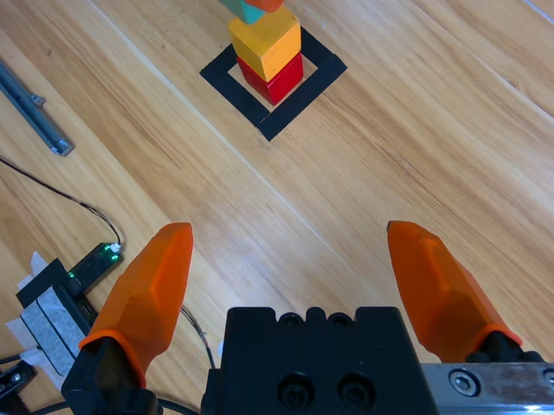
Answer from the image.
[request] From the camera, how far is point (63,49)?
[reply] Approx. 14.0 inches
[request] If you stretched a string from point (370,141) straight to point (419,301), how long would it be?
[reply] Approx. 8.7 inches
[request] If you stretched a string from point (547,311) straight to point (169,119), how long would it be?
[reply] Approx. 14.9 inches
